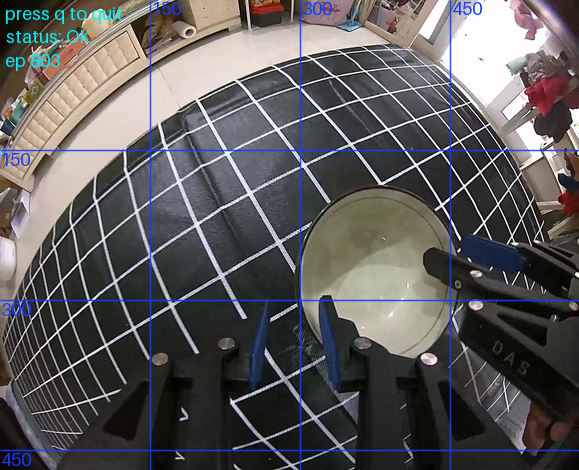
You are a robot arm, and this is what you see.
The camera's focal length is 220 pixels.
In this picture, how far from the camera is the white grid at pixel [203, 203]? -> around 7.0 inches
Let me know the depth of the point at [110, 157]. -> around 7.3 inches
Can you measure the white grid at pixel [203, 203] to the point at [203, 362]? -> around 5.6 inches
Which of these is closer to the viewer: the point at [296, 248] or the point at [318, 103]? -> the point at [296, 248]
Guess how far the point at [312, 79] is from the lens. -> around 8.2 inches
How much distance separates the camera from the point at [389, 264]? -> around 6.2 inches
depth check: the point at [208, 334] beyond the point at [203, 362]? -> yes
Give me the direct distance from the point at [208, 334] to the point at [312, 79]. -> around 11.2 inches
